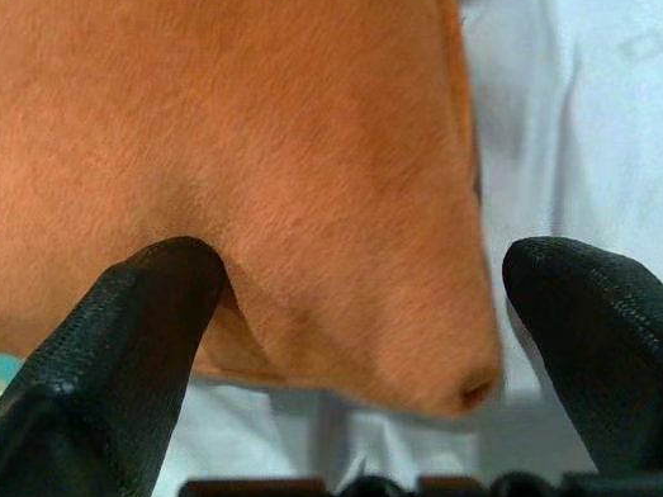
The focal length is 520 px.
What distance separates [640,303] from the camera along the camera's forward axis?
0.227ft

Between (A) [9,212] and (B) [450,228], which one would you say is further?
(A) [9,212]

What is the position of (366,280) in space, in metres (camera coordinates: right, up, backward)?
(0.006, -0.006, -0.089)

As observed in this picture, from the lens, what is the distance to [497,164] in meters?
0.132

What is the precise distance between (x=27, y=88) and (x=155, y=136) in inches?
1.37

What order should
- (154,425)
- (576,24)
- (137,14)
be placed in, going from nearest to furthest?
(154,425)
(137,14)
(576,24)

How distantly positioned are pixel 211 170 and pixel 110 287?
31mm

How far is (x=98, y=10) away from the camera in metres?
0.102

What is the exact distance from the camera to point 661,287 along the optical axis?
0.073 meters

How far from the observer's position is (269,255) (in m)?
0.093

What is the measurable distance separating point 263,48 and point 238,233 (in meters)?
0.034

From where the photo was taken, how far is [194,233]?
9.9 centimetres

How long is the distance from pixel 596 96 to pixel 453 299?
0.072 meters

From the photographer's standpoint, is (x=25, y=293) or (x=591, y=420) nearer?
(x=591, y=420)

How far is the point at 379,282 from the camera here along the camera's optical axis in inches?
3.48

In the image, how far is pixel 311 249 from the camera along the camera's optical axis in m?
0.090

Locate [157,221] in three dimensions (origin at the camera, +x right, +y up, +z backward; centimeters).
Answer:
(-3.4, 0.5, -10.1)

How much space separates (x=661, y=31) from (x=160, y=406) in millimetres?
135

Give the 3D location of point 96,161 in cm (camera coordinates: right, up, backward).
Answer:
(-4.8, 1.8, -10.3)

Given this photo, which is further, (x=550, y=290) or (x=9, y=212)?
(x=9, y=212)

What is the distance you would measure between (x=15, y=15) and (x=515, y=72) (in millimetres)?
122

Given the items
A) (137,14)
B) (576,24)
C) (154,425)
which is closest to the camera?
(154,425)

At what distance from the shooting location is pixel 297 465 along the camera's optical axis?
0.151 meters
